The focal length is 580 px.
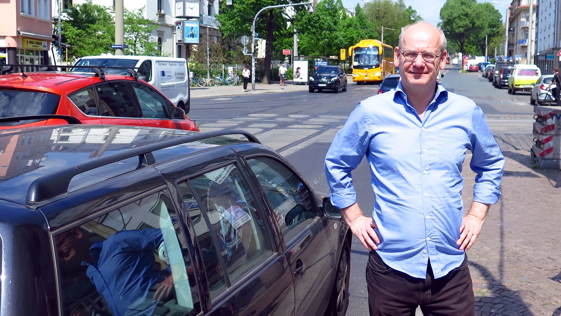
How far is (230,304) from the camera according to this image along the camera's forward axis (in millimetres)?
2273

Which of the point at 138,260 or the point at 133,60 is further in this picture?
the point at 133,60

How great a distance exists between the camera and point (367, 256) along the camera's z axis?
5.77 meters

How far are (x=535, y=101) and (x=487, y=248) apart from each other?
81.0 ft

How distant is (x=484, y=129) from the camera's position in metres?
2.54

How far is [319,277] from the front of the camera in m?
3.40

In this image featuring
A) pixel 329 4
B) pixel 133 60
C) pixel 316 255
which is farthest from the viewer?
pixel 329 4

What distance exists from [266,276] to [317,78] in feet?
116

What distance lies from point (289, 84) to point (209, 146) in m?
48.5

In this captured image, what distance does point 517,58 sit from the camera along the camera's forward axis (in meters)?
79.2

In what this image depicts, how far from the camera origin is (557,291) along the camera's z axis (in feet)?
15.4

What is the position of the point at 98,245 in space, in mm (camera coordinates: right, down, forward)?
(-566, 270, 1804)

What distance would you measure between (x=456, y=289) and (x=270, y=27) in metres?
48.8

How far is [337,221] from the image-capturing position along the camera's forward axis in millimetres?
3941

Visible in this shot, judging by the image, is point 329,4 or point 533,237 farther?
point 329,4

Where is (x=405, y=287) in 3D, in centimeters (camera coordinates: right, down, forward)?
(54, 56, 251)

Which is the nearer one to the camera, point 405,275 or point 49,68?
point 405,275

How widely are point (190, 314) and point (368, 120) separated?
109 centimetres

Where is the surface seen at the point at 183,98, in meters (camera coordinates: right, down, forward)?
(-2.83, -1.73, 16.94)

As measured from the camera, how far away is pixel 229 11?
4891 centimetres

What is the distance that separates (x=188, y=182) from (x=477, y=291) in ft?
10.9

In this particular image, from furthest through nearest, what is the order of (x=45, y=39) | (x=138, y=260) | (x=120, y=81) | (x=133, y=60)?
1. (x=45, y=39)
2. (x=133, y=60)
3. (x=120, y=81)
4. (x=138, y=260)

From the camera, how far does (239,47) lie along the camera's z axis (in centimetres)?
5400
